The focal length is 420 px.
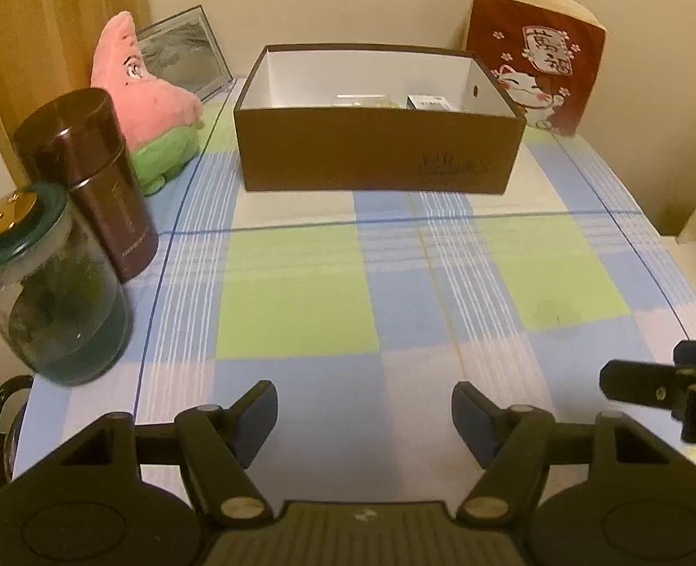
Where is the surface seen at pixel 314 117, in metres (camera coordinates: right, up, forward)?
(-0.037, 0.180, 0.429)

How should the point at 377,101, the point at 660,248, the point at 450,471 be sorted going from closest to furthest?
the point at 450,471 < the point at 660,248 < the point at 377,101

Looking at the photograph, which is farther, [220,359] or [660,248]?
[660,248]

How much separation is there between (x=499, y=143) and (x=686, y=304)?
0.321 meters

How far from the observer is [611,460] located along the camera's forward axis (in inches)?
2.51

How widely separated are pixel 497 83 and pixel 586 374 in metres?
0.410

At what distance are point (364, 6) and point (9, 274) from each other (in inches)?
29.13

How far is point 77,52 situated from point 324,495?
0.570m

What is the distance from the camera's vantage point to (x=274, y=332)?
14.85 inches

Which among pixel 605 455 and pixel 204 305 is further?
pixel 204 305

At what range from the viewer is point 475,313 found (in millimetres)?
394

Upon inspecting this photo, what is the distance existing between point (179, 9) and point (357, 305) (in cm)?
67.3

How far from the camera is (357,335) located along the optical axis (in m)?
0.375

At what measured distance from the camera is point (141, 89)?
42.9 centimetres

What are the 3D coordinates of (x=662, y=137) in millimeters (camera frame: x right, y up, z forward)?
(921, 435, 913)

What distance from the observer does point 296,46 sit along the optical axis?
0.577 m

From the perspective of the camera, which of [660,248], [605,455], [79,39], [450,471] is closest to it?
[605,455]

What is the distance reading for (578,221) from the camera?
1.617 ft

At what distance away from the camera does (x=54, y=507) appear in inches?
1.98

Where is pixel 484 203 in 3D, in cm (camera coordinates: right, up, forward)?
(17.5, 10.3, 50.7)

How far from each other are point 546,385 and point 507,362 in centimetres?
4.3

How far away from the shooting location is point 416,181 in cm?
50.4
